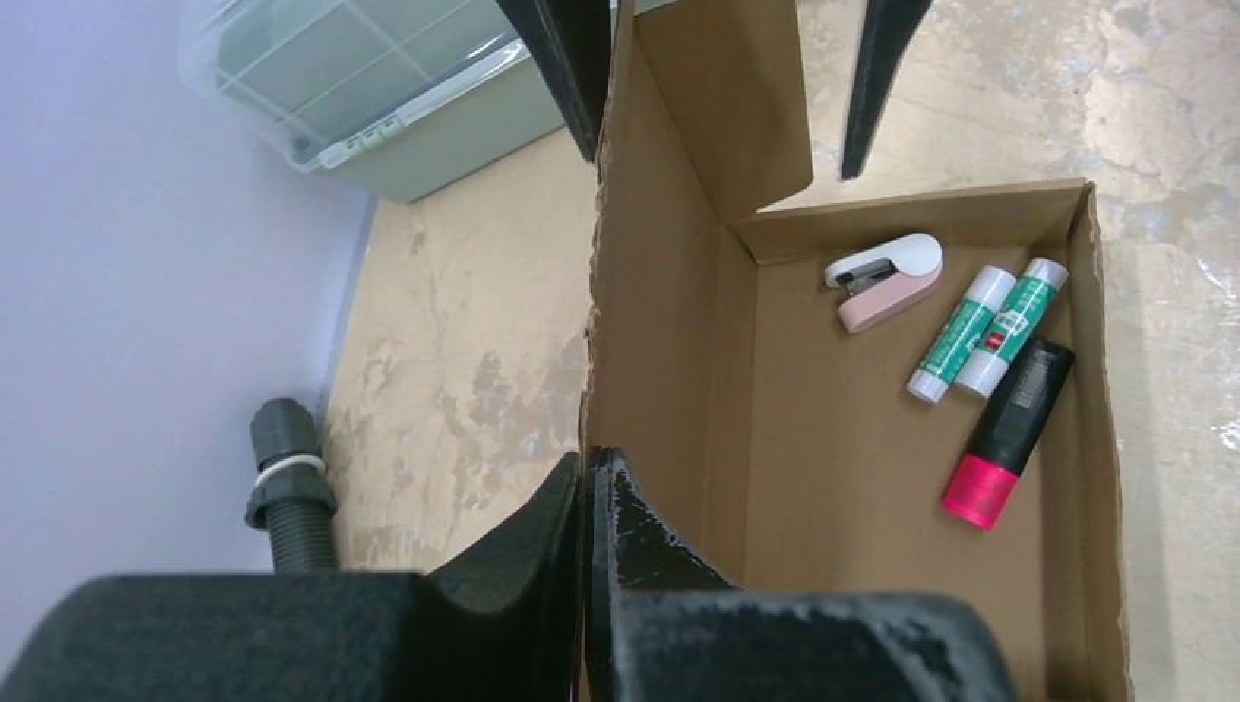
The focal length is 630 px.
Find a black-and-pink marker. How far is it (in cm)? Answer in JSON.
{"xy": [1011, 433], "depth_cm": 32.0}
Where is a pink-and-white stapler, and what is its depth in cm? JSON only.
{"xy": [885, 280], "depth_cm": 36.5}
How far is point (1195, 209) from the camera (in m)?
0.329
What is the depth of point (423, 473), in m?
0.522
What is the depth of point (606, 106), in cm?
17.0
